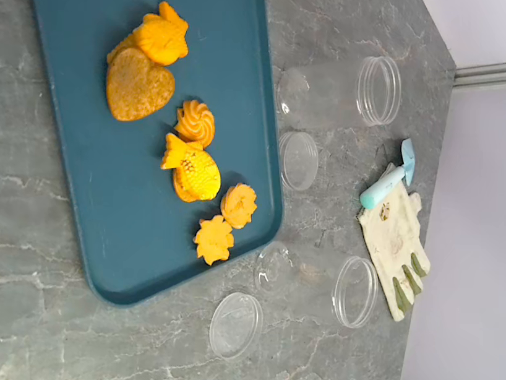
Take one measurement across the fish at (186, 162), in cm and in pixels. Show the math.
True span ≈ 6.2 cm
Edge pixels: (169, 133), (209, 200)
Span in pixels = √((209 − 169)² + (200 − 133)²) = 78 px
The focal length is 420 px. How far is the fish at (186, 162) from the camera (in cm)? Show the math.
Distance from the camera = focal length × true span ÷ span in pixels = 420 × 6.2 ÷ 78 = 33.4 cm
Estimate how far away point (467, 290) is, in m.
0.81
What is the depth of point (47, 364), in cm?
29.6
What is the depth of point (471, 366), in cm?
77.9
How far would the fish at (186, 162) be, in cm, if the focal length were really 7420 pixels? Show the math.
Distance from the camera = focal length × true span ÷ span in pixels = 7420 × 6.2 ÷ 78 = 589.8 cm
